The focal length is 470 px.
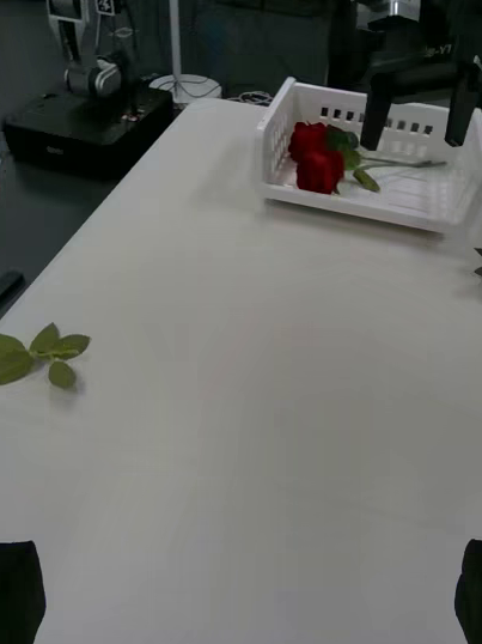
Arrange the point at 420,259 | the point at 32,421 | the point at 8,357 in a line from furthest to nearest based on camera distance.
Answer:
the point at 420,259
the point at 8,357
the point at 32,421

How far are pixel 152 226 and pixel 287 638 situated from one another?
22.52 inches

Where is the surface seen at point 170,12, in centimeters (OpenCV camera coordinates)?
(-37.9, -166.4, 251.0)

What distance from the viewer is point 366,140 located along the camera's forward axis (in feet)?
1.630

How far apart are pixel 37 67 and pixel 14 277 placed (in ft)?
7.120

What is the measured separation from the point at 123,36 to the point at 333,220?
3.416 meters

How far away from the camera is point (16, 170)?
88.34 inches

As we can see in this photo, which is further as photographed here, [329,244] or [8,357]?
[329,244]

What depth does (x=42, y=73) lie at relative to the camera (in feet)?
10.048

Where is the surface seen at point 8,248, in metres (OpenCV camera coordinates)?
(-0.912, -0.290, 1.857)

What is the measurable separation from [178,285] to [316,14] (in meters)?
4.809

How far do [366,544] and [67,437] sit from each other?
0.311 meters

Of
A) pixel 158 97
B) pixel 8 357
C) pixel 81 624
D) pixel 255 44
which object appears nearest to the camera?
pixel 81 624

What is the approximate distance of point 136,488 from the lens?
0.450 m

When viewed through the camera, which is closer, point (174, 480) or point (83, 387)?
point (174, 480)

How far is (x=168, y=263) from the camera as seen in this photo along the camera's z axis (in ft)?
2.229

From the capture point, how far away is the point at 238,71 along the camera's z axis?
3301 mm

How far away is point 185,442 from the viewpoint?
1.597 ft

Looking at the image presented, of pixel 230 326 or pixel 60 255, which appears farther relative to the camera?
pixel 60 255

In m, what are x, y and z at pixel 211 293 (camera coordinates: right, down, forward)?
(-0.040, -0.038, 0.640)

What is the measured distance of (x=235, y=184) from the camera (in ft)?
2.743

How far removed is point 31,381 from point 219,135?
65.5 cm

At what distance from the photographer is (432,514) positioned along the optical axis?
0.444 meters
